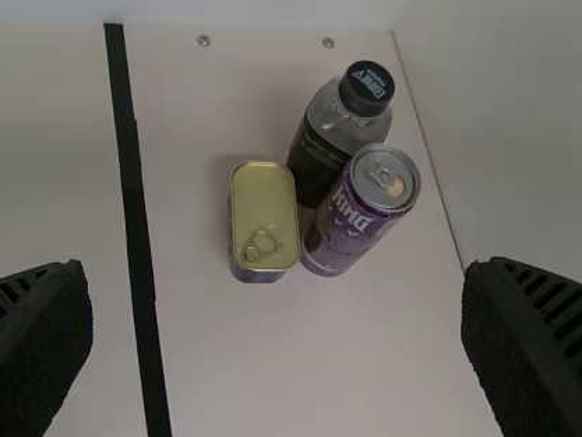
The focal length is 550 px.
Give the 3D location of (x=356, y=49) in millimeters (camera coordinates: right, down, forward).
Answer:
(76, -194, 634)

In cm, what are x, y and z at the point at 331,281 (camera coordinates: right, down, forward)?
(3.8, 5.9, 51.4)

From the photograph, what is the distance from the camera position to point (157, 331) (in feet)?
1.505

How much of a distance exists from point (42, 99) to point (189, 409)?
0.312m

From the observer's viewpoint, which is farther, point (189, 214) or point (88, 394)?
point (189, 214)

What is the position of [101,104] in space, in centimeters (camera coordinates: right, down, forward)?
(-18.0, -10.8, 53.2)

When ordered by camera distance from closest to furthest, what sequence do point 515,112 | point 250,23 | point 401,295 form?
1. point 515,112
2. point 401,295
3. point 250,23

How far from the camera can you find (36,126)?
1.666 feet

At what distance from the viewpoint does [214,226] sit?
0.508 m

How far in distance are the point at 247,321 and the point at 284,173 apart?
13.4 centimetres

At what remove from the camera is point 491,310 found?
0.096m

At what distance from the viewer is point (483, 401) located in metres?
0.499

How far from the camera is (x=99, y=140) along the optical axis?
51.6cm

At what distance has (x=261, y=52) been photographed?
0.600 metres

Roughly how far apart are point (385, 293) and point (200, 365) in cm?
18.5

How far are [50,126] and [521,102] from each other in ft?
1.370

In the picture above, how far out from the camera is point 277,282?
1.640 feet

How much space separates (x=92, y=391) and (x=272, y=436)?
14.7 cm

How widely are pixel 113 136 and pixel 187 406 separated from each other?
256 millimetres

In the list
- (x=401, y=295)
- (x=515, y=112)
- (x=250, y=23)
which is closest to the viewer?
(x=515, y=112)

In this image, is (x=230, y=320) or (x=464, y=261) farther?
(x=464, y=261)

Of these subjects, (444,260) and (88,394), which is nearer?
(88,394)

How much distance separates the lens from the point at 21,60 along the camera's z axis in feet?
1.740
